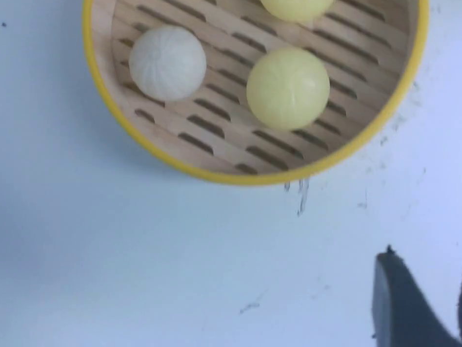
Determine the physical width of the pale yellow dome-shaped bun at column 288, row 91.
Roughly 5.4 cm.
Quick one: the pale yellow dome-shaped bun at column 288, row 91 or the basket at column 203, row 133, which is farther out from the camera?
The basket is the more distant one.
